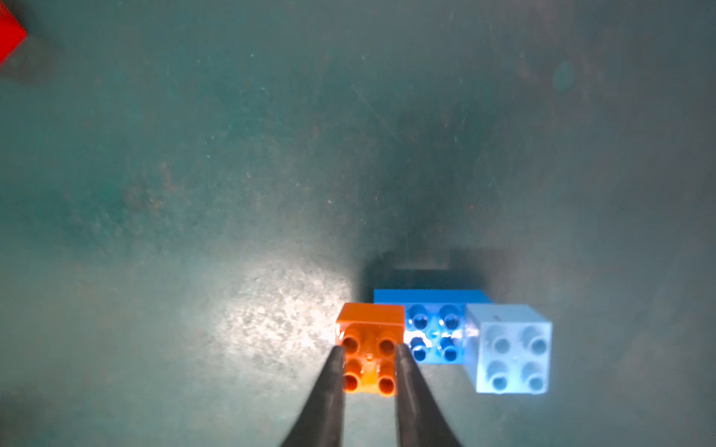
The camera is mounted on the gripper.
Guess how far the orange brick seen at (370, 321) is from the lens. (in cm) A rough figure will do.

11 cm

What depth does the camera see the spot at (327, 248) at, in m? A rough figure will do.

0.15 m

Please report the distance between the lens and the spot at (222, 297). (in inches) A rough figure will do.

6 in

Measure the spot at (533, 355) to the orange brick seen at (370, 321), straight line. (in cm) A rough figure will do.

8 cm

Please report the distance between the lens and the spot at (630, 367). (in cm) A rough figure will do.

16 cm

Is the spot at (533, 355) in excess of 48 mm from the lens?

yes

